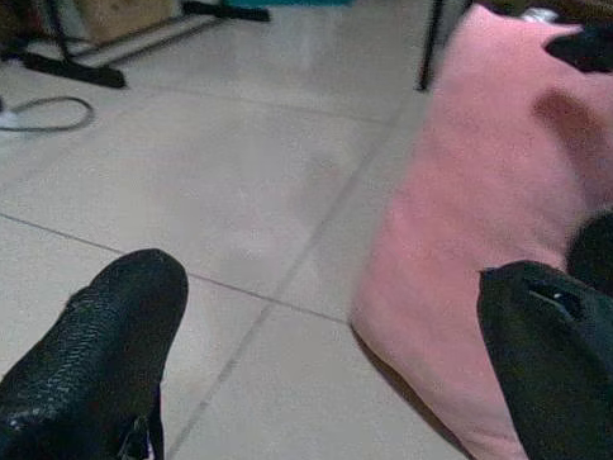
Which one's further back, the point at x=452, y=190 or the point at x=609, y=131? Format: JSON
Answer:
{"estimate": "point at x=452, y=190"}
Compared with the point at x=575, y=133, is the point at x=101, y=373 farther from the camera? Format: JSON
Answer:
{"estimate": false}
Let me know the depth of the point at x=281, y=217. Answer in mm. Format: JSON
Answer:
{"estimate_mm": 827}
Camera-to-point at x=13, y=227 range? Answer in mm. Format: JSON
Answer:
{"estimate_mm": 804}
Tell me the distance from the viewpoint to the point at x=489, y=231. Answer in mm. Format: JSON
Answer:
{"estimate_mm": 444}
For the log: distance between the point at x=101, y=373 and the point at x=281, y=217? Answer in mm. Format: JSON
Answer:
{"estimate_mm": 764}
